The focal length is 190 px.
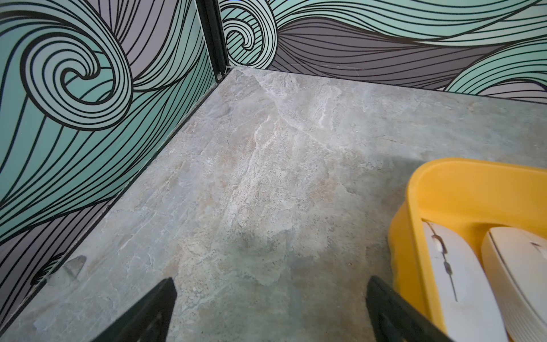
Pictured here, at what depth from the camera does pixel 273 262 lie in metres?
0.17

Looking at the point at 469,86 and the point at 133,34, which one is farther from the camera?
the point at 469,86

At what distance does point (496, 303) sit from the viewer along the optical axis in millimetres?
148

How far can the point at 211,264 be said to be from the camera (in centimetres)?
17.3

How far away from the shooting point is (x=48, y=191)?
204 mm

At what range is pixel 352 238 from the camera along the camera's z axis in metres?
0.18

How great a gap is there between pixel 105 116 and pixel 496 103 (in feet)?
1.84

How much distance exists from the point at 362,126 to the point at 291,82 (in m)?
0.16

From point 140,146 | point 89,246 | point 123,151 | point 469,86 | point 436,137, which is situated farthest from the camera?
point 469,86

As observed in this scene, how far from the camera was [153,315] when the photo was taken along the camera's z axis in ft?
0.25

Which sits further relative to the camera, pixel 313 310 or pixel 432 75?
pixel 432 75

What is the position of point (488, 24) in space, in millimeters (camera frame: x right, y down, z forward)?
(319, -205, 280)

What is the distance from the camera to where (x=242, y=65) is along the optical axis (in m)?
0.45

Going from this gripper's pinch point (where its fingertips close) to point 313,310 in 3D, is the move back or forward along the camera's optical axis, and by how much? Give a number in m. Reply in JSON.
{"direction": "forward", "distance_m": 0.054}

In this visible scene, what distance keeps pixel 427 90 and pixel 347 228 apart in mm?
295

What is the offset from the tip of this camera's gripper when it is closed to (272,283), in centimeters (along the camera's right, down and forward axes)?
(0.2, 3.6, 6.6)

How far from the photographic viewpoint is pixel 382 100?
30.9cm

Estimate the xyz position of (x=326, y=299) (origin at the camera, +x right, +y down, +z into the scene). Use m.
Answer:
(0.045, 0.093, 0.153)

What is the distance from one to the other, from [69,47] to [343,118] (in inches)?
13.12

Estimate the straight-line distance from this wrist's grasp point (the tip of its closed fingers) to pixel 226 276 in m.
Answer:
0.09

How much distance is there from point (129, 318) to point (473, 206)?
25.2 cm

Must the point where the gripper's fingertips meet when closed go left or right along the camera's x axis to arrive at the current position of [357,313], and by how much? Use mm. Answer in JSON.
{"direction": "right", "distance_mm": 67}

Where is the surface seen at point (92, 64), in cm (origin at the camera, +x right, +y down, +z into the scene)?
(-20.6, -12.0, 22.2)

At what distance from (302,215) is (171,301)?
0.14 meters

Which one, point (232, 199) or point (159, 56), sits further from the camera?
point (159, 56)

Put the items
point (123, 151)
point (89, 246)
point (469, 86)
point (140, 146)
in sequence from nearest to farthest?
point (89, 246) → point (123, 151) → point (140, 146) → point (469, 86)

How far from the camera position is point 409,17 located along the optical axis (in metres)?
0.30
